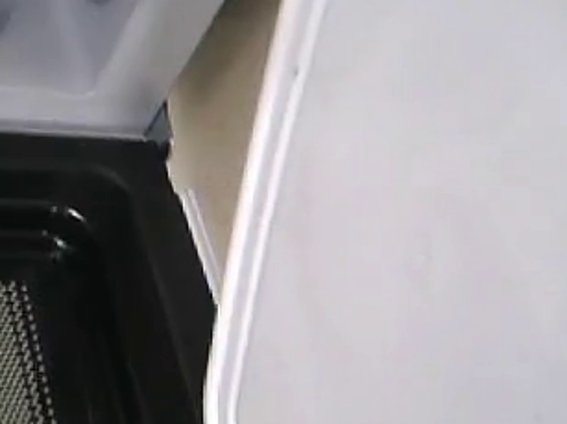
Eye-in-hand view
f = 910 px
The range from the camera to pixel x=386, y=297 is 19 centimeters.
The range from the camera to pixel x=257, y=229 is 23 centimeters.
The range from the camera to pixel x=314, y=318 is 21 centimeters.
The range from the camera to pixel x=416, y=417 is 19 centimeters.
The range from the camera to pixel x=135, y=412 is 31 centimeters.
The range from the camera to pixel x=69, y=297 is 33 centimeters.
